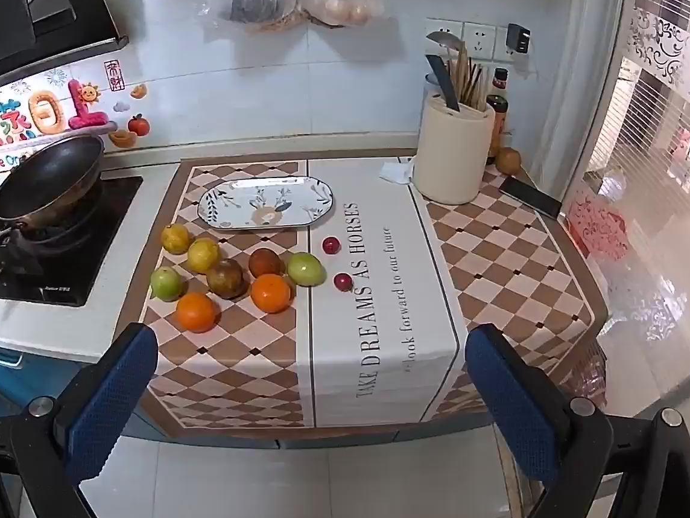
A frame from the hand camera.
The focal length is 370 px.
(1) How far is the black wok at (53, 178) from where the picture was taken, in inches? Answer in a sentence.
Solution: From the lens, the black wok at (53, 178) is about 30 inches away.
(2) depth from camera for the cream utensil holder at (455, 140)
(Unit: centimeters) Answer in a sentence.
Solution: The camera is separated from the cream utensil holder at (455, 140) by 67 centimeters.
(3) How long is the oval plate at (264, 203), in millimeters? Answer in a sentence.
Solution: Lengthwise, the oval plate at (264, 203) comes in at around 282 millimeters.
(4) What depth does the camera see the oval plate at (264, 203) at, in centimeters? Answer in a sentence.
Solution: Measured from the camera, the oval plate at (264, 203) is 78 centimeters away.
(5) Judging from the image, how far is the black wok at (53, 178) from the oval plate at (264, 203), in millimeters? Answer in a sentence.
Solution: The direct distance between the black wok at (53, 178) and the oval plate at (264, 203) works out to 552 millimeters.
